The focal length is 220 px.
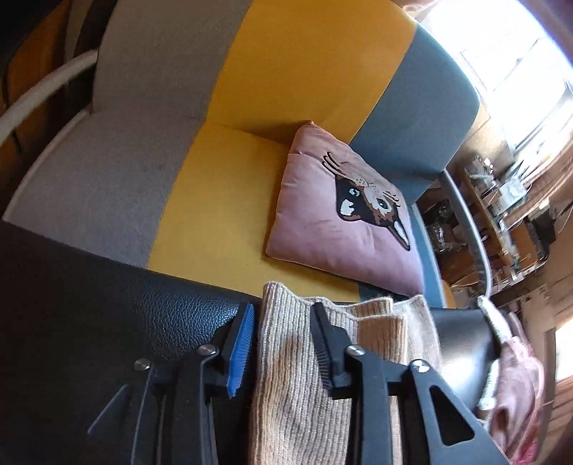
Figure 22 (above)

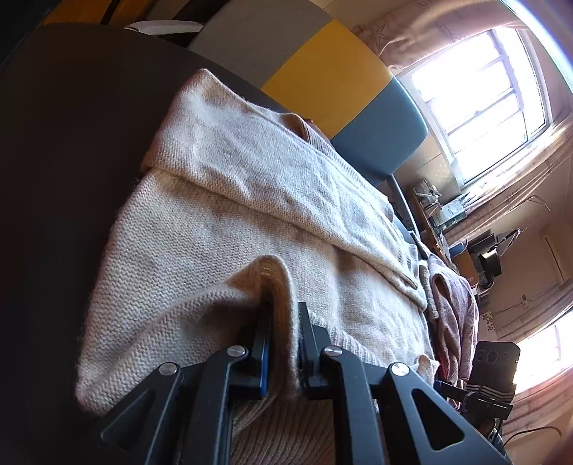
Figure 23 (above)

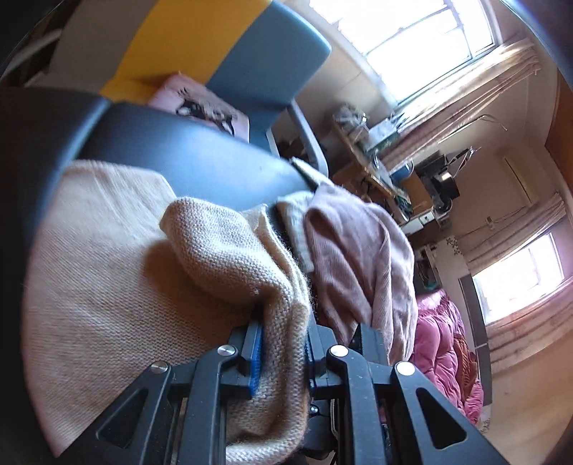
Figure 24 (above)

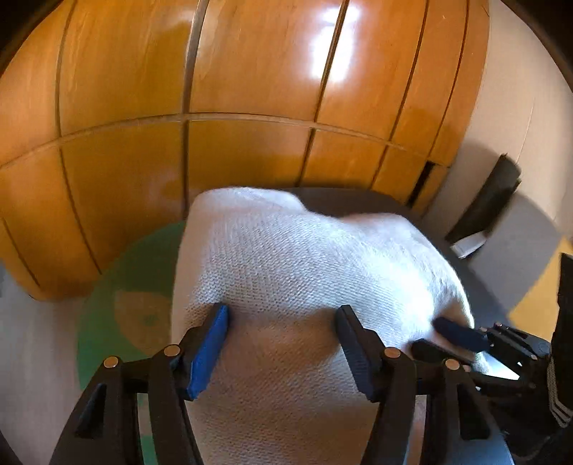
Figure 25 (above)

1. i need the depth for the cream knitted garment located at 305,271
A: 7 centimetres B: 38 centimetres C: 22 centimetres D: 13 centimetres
D
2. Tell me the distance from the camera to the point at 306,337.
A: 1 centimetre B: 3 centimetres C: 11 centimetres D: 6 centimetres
C
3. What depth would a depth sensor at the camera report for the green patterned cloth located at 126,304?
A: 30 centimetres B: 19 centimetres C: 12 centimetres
A
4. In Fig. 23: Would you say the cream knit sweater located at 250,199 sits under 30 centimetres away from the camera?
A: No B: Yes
B
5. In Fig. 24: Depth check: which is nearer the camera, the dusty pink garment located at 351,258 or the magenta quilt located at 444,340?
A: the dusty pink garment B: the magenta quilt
A
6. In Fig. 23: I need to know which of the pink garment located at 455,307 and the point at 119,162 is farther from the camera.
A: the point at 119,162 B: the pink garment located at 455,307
B
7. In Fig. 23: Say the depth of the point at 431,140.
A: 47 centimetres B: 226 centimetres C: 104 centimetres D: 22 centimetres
C
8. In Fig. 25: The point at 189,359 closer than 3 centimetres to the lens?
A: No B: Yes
A
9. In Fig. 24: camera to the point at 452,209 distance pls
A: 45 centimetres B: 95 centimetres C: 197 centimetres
C
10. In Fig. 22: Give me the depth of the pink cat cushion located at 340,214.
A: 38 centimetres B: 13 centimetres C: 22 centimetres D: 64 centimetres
A
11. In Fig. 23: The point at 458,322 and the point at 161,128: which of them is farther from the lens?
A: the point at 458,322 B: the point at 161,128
A
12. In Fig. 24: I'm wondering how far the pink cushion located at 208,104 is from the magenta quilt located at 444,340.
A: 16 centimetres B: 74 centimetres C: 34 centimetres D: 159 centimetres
D
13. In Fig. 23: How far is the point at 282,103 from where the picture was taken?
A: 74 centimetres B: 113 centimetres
A
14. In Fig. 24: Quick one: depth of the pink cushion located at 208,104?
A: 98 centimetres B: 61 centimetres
B
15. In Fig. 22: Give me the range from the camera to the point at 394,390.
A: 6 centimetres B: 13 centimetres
A
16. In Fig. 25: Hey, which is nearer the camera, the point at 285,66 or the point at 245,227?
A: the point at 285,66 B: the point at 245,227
B
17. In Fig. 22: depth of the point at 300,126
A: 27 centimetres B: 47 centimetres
B
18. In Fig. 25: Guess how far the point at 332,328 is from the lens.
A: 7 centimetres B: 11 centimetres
B
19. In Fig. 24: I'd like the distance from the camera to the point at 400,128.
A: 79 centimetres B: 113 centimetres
B
